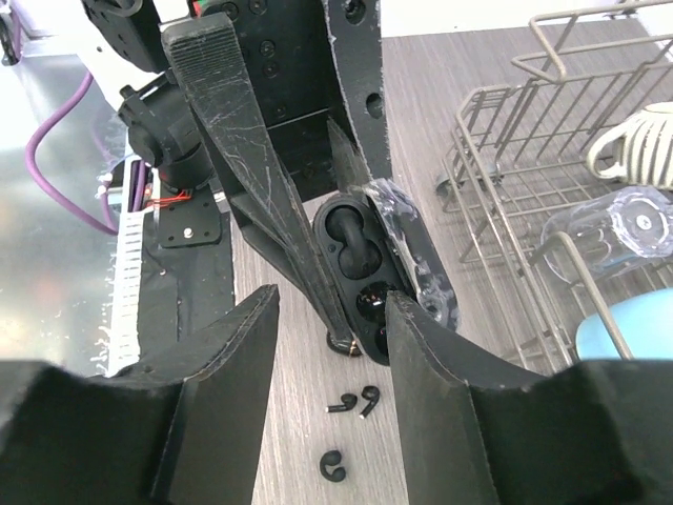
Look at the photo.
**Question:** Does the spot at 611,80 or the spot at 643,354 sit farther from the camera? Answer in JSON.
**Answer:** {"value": "spot at 611,80"}

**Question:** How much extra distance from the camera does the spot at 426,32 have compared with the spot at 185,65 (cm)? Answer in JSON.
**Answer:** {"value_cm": 52.2}

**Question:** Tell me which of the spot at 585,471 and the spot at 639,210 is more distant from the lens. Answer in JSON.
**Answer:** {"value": "spot at 639,210"}

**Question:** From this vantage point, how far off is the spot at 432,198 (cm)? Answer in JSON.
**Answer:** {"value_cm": 50.9}

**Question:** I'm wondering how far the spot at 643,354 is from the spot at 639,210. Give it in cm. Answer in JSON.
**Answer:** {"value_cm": 12.3}

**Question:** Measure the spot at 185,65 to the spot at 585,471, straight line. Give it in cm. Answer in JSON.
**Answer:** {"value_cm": 13.9}

